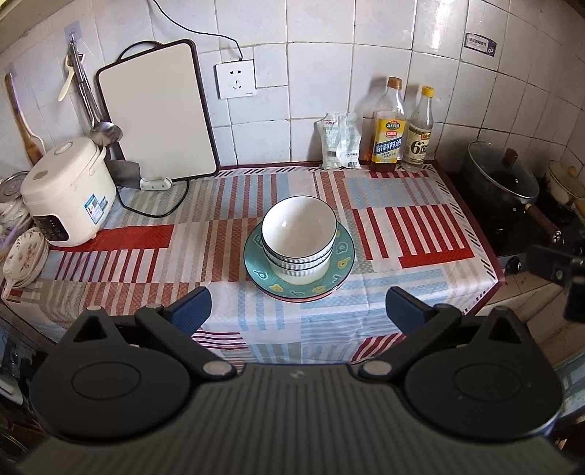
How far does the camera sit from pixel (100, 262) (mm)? 526
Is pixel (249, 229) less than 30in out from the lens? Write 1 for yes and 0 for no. 1
